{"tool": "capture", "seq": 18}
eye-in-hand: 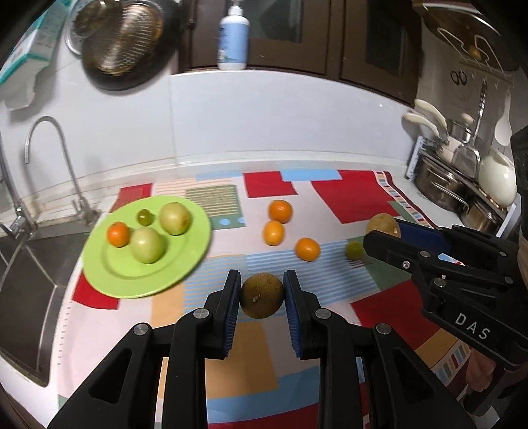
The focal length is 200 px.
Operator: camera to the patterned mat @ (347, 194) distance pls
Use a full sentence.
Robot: Relative to the camera, the patterned mat @ (347, 194) sits at a depth of 41.8 centimeters.
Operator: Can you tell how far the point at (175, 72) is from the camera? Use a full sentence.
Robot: The camera sees the point at (175, 72) at a depth of 30.6 centimeters.
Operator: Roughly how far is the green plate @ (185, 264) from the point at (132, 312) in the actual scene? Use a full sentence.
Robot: Going straight from the green plate @ (185, 264) to the point at (132, 312) covers 9.3 centimeters.
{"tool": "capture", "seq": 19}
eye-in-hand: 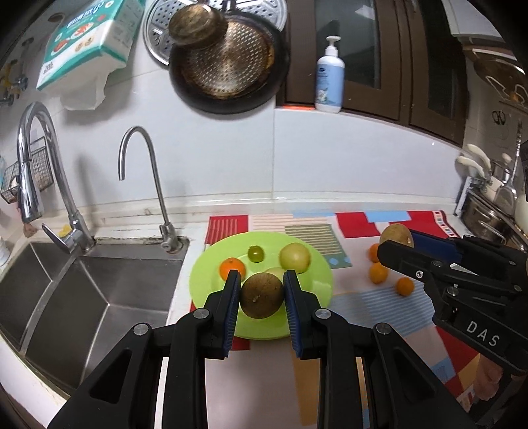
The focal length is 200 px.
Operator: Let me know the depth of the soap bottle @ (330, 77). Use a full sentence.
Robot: The depth at the soap bottle @ (330, 77) is 31.9 centimeters.
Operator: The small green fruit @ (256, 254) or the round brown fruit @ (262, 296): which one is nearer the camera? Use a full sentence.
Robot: Between the small green fruit @ (256, 254) and the round brown fruit @ (262, 296), the lens is nearest to the round brown fruit.
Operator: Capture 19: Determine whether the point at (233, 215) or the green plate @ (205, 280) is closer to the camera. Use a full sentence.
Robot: Weighing the point at (233, 215) against the green plate @ (205, 280) for camera distance, the nearer is the green plate @ (205, 280).
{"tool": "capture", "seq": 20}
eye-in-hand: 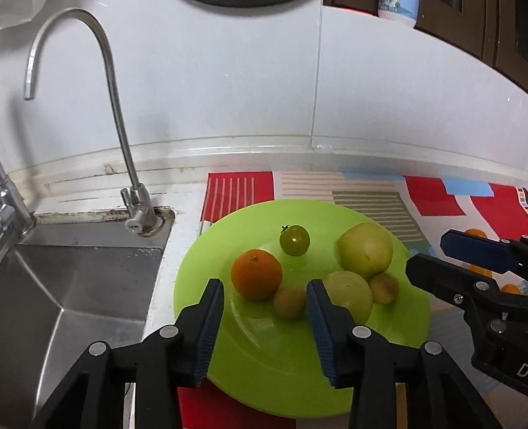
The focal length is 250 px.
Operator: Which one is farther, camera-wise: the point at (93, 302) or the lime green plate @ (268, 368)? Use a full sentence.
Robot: Measured from the camera, the farther of the point at (93, 302) and the lime green plate @ (268, 368) is the point at (93, 302).
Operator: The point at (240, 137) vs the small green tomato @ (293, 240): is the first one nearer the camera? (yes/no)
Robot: No
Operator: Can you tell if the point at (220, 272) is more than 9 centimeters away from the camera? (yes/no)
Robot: Yes
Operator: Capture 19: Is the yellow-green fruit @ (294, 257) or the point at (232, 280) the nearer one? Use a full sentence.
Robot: Measured from the camera, the closer of the yellow-green fruit @ (294, 257) and the point at (232, 280) is the point at (232, 280).
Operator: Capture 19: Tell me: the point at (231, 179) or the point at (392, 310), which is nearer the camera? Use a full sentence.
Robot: Between the point at (231, 179) and the point at (392, 310), the lens is nearest to the point at (392, 310).
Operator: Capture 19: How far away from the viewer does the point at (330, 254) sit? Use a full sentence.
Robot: Looking through the camera, the point at (330, 254) is about 36.1 centimeters away.
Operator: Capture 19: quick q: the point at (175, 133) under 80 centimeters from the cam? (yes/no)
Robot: Yes
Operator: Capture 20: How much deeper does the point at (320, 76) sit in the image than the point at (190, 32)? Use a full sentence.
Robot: Relative to the point at (190, 32), the point at (320, 76) is further back by 4.5 centimeters.
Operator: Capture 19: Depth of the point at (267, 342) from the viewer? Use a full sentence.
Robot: The point at (267, 342) appears at a camera distance of 22.0 centimeters.
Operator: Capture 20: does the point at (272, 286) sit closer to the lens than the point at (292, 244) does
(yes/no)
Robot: Yes
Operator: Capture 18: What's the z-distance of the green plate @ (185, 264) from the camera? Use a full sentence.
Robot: Measured from the camera, the green plate @ (185, 264) is 23.7 centimeters away.
